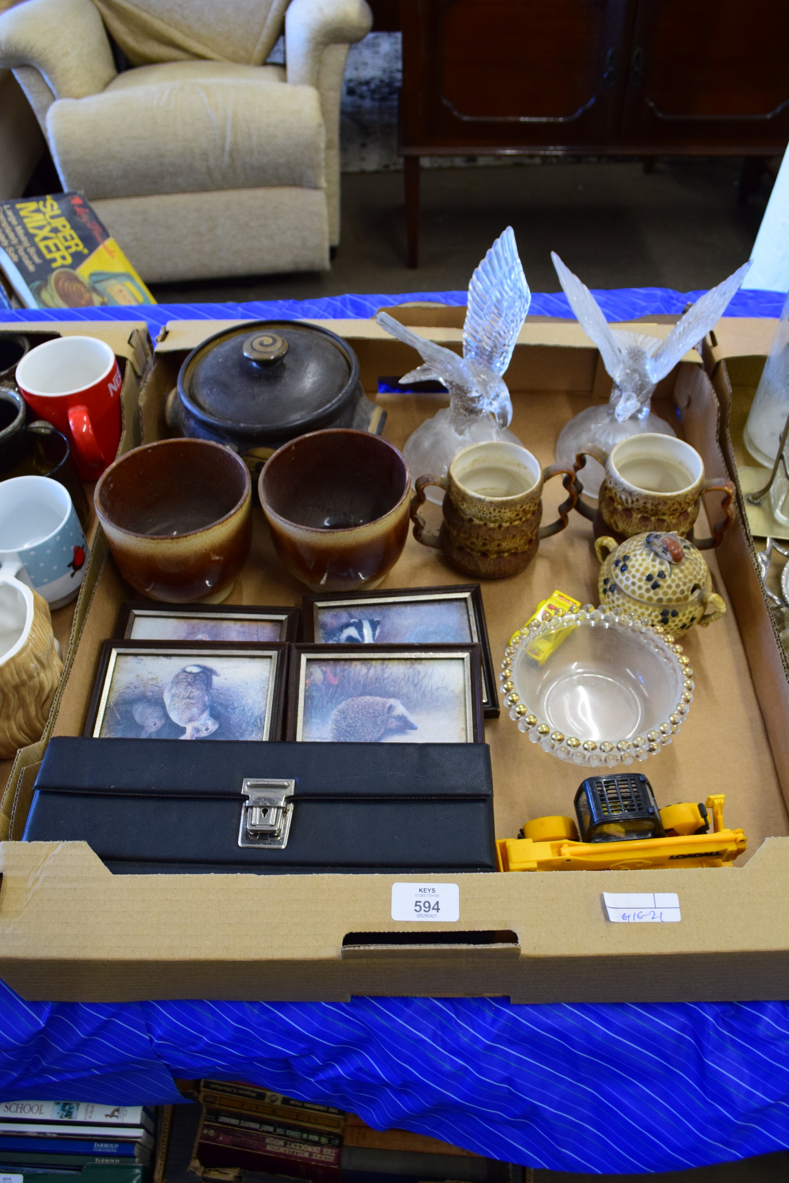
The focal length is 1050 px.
Prompt: the depth at the glass eagle figurine located at <473, 368>?
(1) 168 centimeters
(2) 98 centimeters
Response: 2

Prompt: Checking: how far is the glass bowl with beaded rim located at <596, 685> from the armchair cushion located at <188, 133>?
(1) 140 centimeters
(2) 272 centimeters
(3) 529 centimeters
Response: 1

Prompt: For a 20 centimeters opening, is the glass eagle figurine located at <473, 368> narrow enough?
(1) No
(2) Yes
Response: 2

Prompt: In this image, is the glass bowl with beaded rim located at <596, 685> narrower than 30 centimeters?
(1) Yes
(2) No
Response: 1

Prompt: Is the breadth of the lidded ceramic pot located at <270, 387> smaller than 7 centimeters?
(1) No
(2) Yes
Response: 1

